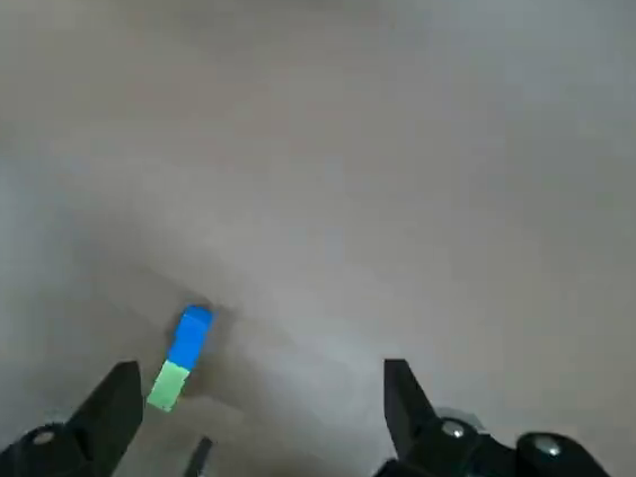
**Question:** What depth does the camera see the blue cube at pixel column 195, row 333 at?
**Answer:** 30.5 cm

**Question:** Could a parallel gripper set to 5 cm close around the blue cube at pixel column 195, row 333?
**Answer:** yes

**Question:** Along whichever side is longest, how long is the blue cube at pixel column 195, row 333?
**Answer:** 4.2 cm

